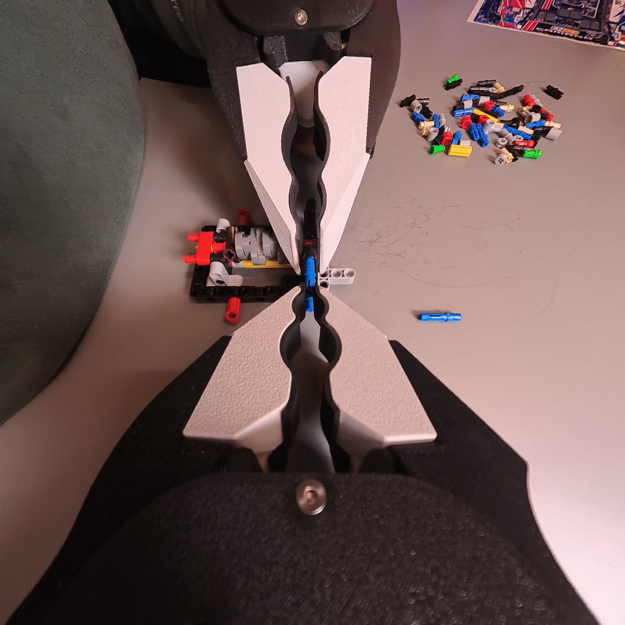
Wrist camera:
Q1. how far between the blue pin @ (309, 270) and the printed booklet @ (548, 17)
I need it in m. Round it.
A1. 0.44

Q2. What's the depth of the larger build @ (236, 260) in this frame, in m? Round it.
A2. 0.16

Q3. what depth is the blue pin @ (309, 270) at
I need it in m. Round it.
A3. 0.14

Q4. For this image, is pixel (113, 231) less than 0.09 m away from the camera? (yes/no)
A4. no

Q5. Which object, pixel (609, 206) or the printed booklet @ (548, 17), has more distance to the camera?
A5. printed booklet @ (548, 17)

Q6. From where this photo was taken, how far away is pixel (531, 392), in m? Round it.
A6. 0.15

